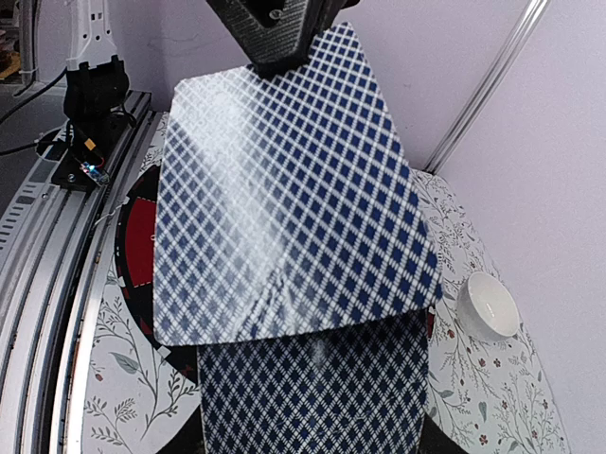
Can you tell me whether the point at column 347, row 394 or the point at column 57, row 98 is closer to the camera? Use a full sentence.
For the point at column 347, row 394 versus the point at column 57, row 98, closer to the camera is the point at column 347, row 394.

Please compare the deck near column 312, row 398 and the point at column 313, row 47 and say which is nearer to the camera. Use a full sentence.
Measured from the camera, the closer of the deck near column 312, row 398 and the point at column 313, row 47 is the deck near column 312, row 398.

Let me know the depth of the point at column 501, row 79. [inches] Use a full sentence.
The range from the camera to the point at column 501, row 79 is 24.7 in.

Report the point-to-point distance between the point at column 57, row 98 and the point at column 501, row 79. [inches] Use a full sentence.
From the point at column 57, row 98 to the point at column 501, row 79 it is 38.8 in.

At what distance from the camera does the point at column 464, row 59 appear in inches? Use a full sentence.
From where the picture was taken, the point at column 464, row 59 is about 24.4 in away.

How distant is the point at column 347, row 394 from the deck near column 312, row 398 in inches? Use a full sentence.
A straight line from the deck near column 312, row 398 to the point at column 347, row 394 would be 0.3 in long.

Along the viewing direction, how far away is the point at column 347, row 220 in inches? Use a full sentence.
From the lens, the point at column 347, row 220 is about 2.5 in away.

